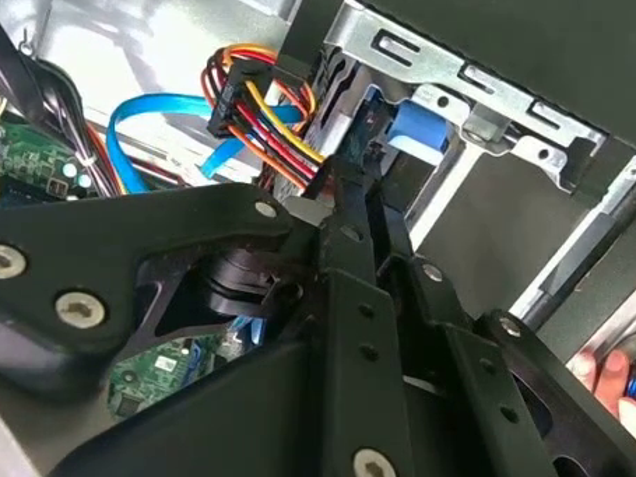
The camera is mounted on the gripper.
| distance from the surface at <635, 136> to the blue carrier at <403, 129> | 6.2 cm |
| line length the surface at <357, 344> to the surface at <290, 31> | 8.6 cm |
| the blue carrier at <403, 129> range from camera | 16.0 cm |
